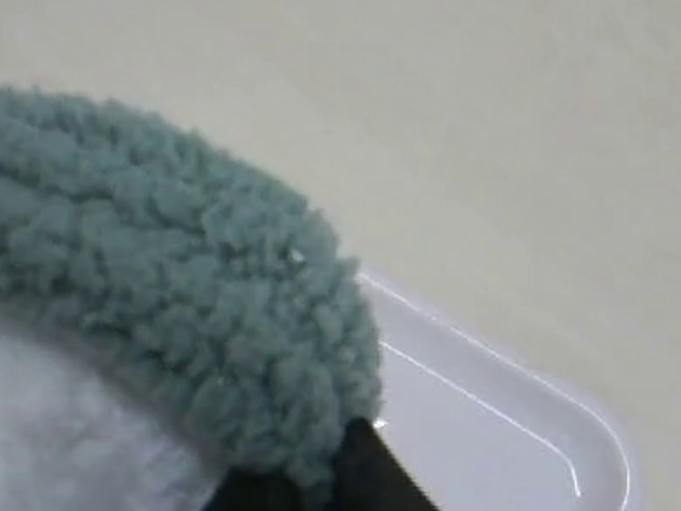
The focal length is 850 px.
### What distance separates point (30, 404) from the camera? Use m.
roughly 0.109 metres

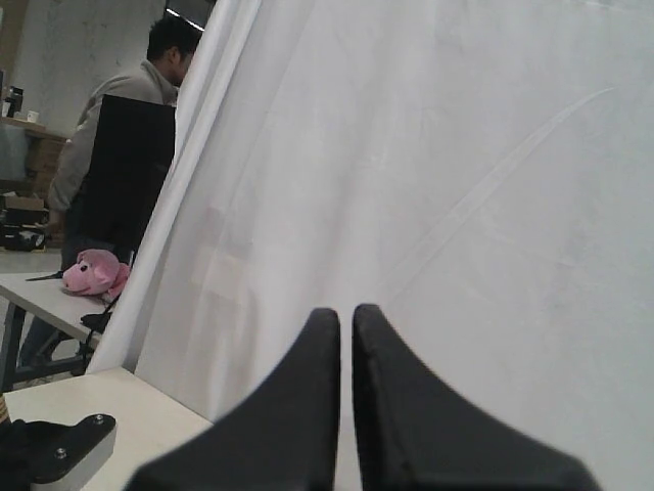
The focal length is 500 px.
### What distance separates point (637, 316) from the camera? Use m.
roughly 0.629 metres

